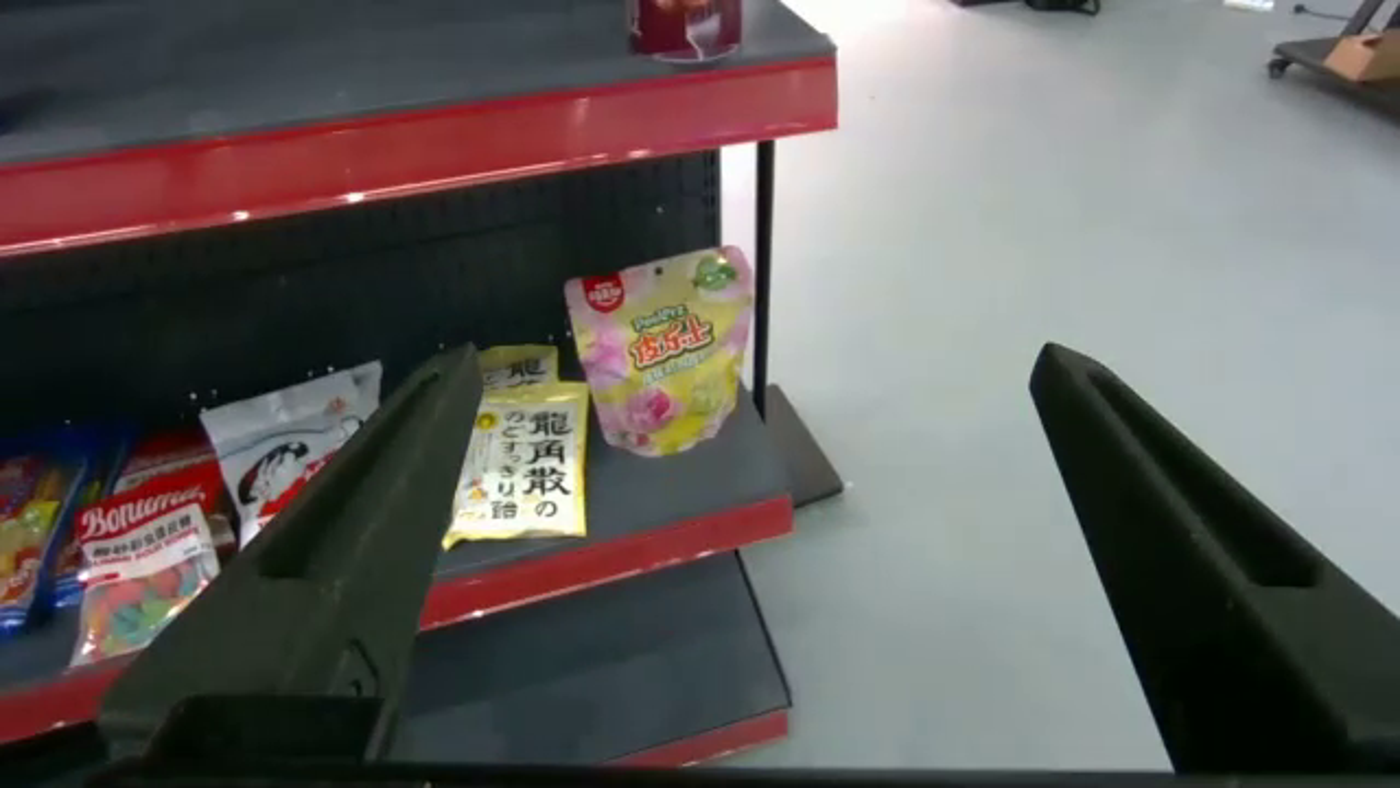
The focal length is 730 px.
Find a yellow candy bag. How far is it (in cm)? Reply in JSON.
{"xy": [663, 314], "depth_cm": 66.1}
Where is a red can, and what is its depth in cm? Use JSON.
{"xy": [687, 31], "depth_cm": 38.8}
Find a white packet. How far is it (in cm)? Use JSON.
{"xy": [278, 434], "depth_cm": 71.7}
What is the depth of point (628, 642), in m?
1.050
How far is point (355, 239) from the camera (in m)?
0.747
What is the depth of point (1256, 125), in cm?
253.2
